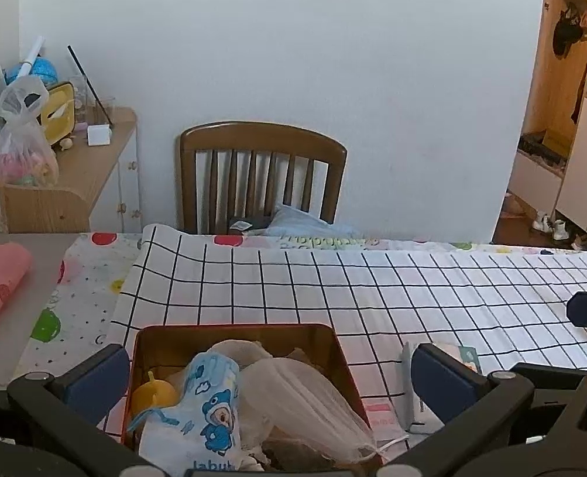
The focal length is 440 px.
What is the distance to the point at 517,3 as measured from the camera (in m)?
1.153

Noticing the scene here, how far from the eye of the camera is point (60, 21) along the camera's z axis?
3.145 ft

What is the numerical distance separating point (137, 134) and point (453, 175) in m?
1.022

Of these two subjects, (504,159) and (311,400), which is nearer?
(311,400)

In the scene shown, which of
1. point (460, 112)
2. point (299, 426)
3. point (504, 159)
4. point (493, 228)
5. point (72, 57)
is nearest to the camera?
point (299, 426)

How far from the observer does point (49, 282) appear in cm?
49.6

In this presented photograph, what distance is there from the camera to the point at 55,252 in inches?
21.95

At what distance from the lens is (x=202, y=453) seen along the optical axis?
0.245 m

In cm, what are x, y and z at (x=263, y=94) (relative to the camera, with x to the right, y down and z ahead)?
(-8.1, -40.2, 118.0)

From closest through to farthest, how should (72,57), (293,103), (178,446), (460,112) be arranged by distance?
(178,446) → (72,57) → (293,103) → (460,112)

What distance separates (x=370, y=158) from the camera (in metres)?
1.331

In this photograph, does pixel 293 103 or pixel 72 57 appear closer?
pixel 72 57

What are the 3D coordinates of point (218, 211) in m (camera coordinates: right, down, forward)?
(-0.221, -0.079, 1.274)

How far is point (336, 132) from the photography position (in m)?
1.272

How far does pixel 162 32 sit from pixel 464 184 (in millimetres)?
1084

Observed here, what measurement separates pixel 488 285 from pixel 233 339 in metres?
0.406

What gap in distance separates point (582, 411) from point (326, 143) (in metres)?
1.084

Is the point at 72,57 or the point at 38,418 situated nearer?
the point at 38,418

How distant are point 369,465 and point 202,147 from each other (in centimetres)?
99.4

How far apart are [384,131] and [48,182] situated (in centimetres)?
96.5

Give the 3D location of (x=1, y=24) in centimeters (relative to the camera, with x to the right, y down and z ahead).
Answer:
(-72.2, -54.1, 82.0)

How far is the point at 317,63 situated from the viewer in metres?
1.163

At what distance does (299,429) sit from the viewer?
0.978 ft
